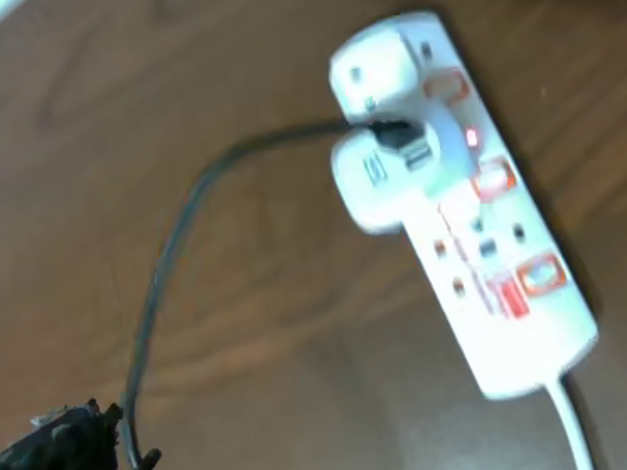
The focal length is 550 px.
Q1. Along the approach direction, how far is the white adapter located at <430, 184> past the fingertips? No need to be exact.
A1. 17 centimetres.

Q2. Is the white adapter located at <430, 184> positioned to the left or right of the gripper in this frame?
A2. Right.

